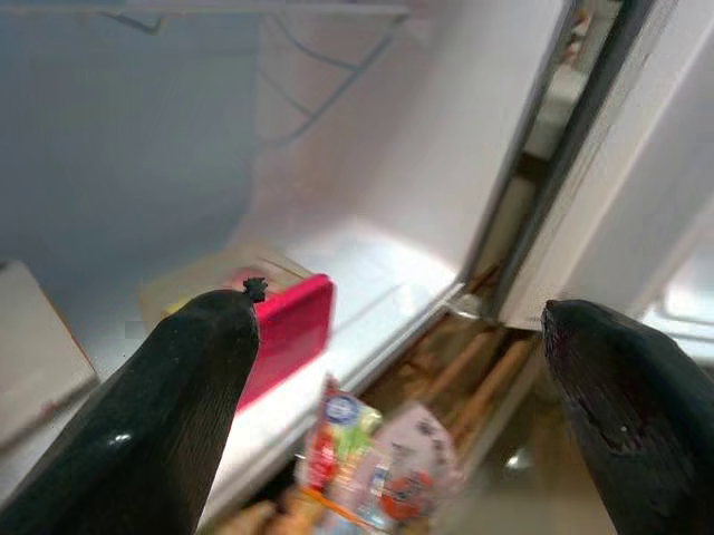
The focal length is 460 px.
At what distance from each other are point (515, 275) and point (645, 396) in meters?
0.31

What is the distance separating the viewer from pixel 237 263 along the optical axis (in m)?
0.28

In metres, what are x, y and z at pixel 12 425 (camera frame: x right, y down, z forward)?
(-0.148, 0.066, 0.191)

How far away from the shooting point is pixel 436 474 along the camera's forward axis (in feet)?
0.86

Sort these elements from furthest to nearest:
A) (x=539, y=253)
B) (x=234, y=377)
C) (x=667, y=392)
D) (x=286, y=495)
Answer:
(x=539, y=253)
(x=286, y=495)
(x=234, y=377)
(x=667, y=392)

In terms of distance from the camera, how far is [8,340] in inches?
7.38

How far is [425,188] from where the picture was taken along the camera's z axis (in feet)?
1.22

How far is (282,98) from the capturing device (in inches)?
15.39

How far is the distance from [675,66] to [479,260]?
187 millimetres

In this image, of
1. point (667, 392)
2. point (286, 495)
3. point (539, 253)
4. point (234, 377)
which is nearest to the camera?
point (667, 392)

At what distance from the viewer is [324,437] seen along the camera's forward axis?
26.2 cm

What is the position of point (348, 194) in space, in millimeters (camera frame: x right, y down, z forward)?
(-11, -70, 419)

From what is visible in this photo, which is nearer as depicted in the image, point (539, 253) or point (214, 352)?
point (214, 352)

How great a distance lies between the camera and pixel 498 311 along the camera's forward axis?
0.39 m

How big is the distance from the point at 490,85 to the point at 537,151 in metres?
0.06

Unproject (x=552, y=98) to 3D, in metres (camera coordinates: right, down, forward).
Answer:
(0.127, -0.113, 0.296)

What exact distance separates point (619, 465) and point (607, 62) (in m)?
0.27

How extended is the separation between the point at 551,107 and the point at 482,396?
21.4cm

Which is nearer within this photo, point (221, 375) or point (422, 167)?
point (221, 375)

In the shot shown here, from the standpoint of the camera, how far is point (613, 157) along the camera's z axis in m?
0.29

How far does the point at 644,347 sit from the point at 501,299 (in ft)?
1.05

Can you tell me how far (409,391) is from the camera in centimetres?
34.6

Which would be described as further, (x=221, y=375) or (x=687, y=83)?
(x=687, y=83)
